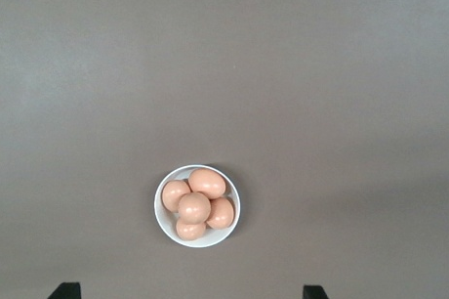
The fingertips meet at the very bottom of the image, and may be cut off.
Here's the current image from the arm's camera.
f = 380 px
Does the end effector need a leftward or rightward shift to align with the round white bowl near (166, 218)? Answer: left
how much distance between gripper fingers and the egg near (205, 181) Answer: about 35.3 centimetres
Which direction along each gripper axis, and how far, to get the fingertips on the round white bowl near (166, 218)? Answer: left: 6.2 centimetres; down: 7.2 centimetres; forward: 36.8 centimetres
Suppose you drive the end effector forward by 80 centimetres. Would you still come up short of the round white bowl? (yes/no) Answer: no
